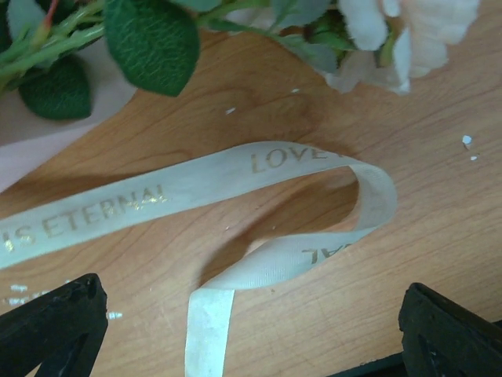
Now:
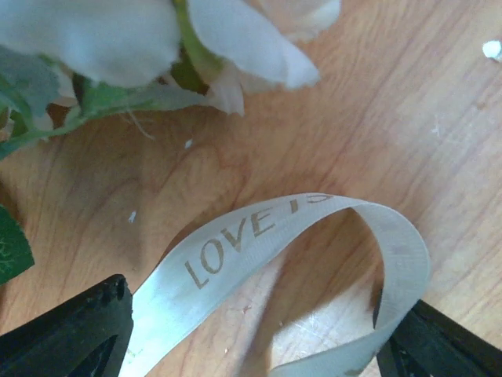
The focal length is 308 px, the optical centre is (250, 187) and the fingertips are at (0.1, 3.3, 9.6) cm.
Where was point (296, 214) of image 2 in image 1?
[341, 158]
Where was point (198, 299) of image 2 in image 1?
[247, 179]
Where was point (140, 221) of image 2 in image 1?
[233, 116]
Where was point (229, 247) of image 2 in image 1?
[292, 157]
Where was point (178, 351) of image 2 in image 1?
[195, 212]
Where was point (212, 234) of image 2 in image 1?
[281, 147]
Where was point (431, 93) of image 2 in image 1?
[428, 144]
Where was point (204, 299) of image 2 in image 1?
[251, 181]
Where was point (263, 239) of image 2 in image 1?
[316, 161]
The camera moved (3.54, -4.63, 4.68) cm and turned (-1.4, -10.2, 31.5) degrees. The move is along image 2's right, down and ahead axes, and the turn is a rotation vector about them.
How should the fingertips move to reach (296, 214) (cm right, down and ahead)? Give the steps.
Match in image 1: (341, 158)
Lens distortion: small
With the camera's turn undone = (341, 158) rotated by (1.4, 10.2, -31.5) degrees = (369, 87)
Disparity in y = 87 - 214 = -127 px
Pixels from centre = 87 - 187 = -100 px
Depth = (focal length × move down - pixels from centre × move ahead) / disparity = (308 × (-4.63) - (-100) × 4.68) / (-127) = (-1426.04 - (-468)) / (-127) = -958.04 / (-127) = 7.5 cm
Right of the camera = (x - centre x) × depth / focal length = (296 - 250) × 7.5 / 308 = 1.1 cm
Down from the camera = (y - centre y) × depth / focal length = (214 - 187) × 7.5 / 308 = 0.7 cm
From the fingertips = (right, down, depth) - fingertips = (1.1, 0.7, 7.5) - (0.1, 3.3, 9.6) = (1.0, -2.6, -2.1) cm
Would closing now pinch that exact spot? no
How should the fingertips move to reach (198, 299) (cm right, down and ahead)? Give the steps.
Match in image 1: (247, 179)
Lens distortion: small
With the camera's turn undone = (247, 179) rotated by (1.4, 10.2, -31.5) degrees = (294, 160)
Disparity in y = 160 - 299 = -139 px
Pixels from centre = 160 - 187 = -27 px
Depth = (focal length × move down - pixels from centre × move ahead) / disparity = (308 × (-4.63) - (-27) × 4.68) / (-139) = (-1426.04 - (-126.36)) / (-139) = -1299.68 / (-139) = 9.4 cm
Right of the camera = (x - centre x) × depth / focal length = (198 - 250) × 9.4 / 308 = -1.6 cm
Down from the camera = (y - centre y) × depth / focal length = (299 - 187) × 9.4 / 308 = 3.4 cm
From the fingertips = (right, down, depth) - fingertips = (-1.6, 3.4, 9.4) - (0.1, 3.3, 9.6) = (-1.7, 0.1, -0.2) cm
Would closing now pinch that exact spot? yes
